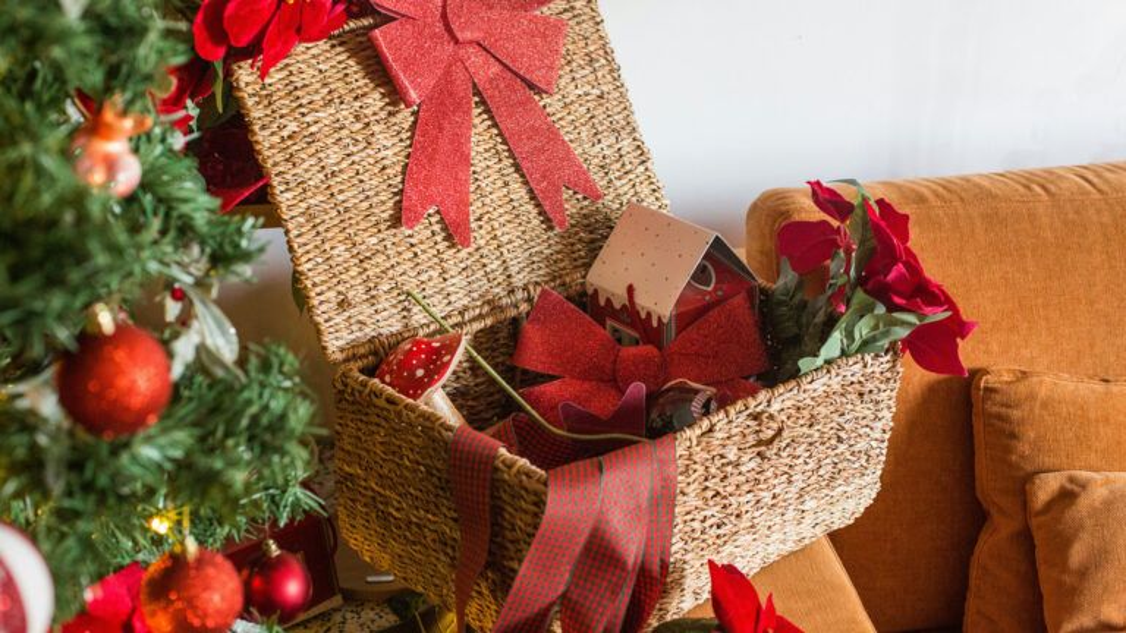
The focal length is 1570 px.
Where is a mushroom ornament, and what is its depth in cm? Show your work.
Position in the image: (424, 371)
Endpoints: (392, 352), (464, 418)
Size in pixels = √((464 - 392)² + (418 - 352)²) = 98 px
Actual size ≈ 8.1 cm
Distance = focal length × actual size / size in pixels = 1570 × 8.1 / 98 = 129.8 cm
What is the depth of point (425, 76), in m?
1.355
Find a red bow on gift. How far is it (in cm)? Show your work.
Position in the image: (638, 364)
Endpoints: (512, 361), (764, 352)
Size in pixels = √((764 - 512)² + (361 - 352)²) = 252 px
Actual size ≈ 22.6 cm
Distance = focal length × actual size / size in pixels = 1570 × 22.6 / 252 = 140.8 cm
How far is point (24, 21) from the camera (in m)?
0.830
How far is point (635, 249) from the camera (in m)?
1.434
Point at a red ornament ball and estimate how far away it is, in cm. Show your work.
Position in the image: (116, 381)
Endpoints: (63, 408), (167, 355)
Size in pixels = √((167 - 63)² + (408 - 355)²) = 117 px
Actual size ≈ 6.3 cm
Distance = focal length × actual size / size in pixels = 1570 × 6.3 / 117 = 84.5 cm
